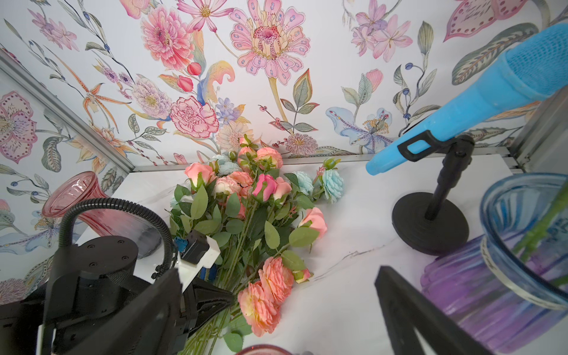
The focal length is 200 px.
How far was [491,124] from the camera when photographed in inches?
16.13

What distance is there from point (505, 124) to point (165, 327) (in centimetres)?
62.2

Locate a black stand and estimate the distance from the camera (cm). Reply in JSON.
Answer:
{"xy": [430, 227], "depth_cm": 34.7}

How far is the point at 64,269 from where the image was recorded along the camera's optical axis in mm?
183

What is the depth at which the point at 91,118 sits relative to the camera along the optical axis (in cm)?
64.8

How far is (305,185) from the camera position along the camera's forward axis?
430 mm

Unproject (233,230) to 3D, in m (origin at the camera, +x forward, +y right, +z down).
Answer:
(0.411, -0.092, 0.115)

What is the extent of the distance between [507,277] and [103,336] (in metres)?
0.27

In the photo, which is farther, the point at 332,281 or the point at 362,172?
the point at 362,172

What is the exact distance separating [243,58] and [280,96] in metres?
0.10

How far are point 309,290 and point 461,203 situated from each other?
32.1 cm

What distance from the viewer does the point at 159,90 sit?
50.8 centimetres

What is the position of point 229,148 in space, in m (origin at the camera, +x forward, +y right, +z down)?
(0.619, -0.150, -0.063)

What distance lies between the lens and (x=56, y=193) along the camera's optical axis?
39.6 centimetres

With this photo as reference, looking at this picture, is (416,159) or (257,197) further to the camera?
(257,197)

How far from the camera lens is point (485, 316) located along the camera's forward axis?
21.3 centimetres

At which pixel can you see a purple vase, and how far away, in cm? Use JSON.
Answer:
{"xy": [461, 291], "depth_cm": 23.4}

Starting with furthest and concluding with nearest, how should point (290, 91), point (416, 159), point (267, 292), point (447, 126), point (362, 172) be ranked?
point (362, 172) > point (290, 91) > point (267, 292) > point (416, 159) > point (447, 126)

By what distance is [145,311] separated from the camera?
7.1cm

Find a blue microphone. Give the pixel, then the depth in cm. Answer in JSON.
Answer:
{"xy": [491, 85], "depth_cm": 17.7}

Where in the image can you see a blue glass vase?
(528, 233)
